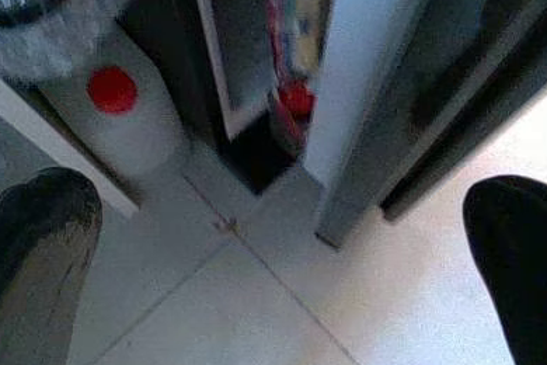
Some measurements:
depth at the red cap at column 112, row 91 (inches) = 21
